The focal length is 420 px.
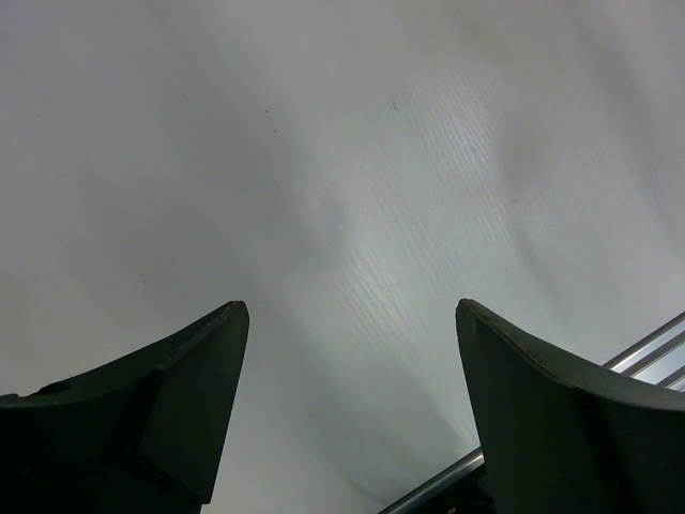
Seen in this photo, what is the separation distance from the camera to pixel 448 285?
12.69 inches

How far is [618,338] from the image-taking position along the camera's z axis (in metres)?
0.353

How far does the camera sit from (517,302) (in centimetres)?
33.3

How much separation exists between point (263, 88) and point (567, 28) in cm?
22.5

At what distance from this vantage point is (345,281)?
31.0 centimetres

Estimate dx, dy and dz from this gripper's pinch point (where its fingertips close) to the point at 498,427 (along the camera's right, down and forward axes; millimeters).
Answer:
(37, 24, -45)

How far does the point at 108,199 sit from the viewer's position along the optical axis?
27.8 cm

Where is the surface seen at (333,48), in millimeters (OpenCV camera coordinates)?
(-10, -142, 283)

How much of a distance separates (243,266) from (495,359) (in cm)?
22.3

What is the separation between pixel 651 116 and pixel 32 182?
0.451 m

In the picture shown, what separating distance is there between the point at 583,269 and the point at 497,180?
0.107m

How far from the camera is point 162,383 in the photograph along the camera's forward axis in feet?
0.276

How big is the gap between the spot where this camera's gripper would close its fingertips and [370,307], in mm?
169

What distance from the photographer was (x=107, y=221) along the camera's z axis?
0.920ft

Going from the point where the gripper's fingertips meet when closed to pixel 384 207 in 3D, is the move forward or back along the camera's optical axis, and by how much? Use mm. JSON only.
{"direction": "forward", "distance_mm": 156}

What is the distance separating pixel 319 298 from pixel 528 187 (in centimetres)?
18.0

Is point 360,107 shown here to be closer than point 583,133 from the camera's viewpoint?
Yes

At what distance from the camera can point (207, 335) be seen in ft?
0.357

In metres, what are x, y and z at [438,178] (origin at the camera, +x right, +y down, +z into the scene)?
(0.066, -0.058, 0.307)

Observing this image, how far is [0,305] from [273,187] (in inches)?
7.90

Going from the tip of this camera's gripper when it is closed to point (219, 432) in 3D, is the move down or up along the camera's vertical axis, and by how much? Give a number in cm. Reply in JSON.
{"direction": "down", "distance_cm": 3.1}

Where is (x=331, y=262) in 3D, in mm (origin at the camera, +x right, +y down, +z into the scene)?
(-12, 4, 306)

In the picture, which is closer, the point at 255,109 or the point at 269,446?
the point at 255,109

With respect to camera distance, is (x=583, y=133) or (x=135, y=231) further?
(x=583, y=133)

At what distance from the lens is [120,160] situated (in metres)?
0.275
